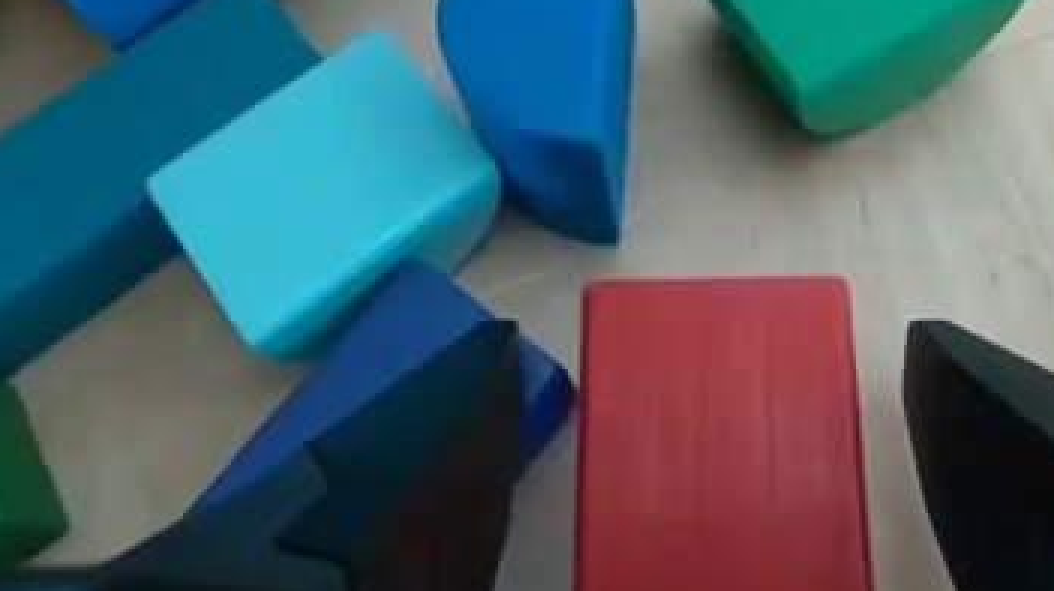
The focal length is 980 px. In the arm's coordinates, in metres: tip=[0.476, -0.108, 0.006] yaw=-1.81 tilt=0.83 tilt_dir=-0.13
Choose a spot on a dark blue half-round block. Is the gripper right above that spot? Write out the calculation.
Dark blue half-round block: at (551, 55)
Spot straight below the gripper: (717, 362)
Gap right in the image ≈ -0.018 m
Gap up in the image ≈ 0.030 m
Image right, in the arm's axes = (cos(yaw), sin(yaw)) = (cos(-1.81), sin(-1.81)) = (-0.237, -0.972)
Image up, in the arm's axes = (-sin(yaw), cos(yaw)) = (0.972, -0.237)
Move = gap right · image right + gap up · image up = -0.018 · (-0.237, -0.972) + 0.030 · (0.972, -0.237) = (0.033, 0.010) m
Target = tip + move = (0.476, -0.108) + (0.033, 0.010) = (0.509, -0.098) m
Length of the move = √(0.033² + 0.010²) = 0.034 m
Lined up (within 0.02 m)? 0.034 ≥ 0.02, so no
